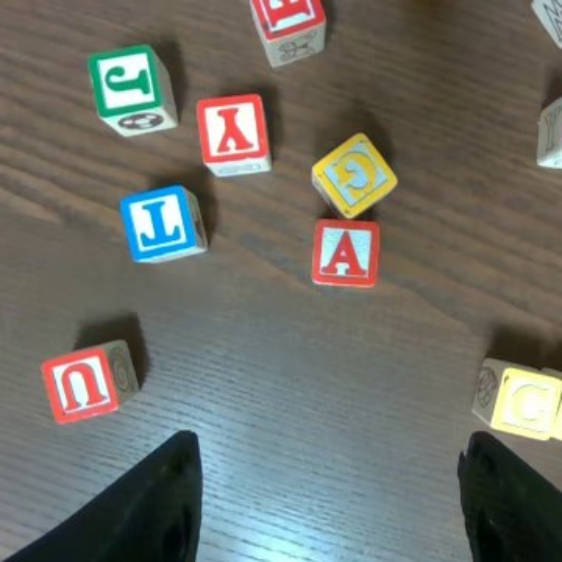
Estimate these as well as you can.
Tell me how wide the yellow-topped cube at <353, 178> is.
around 3.2 centimetres
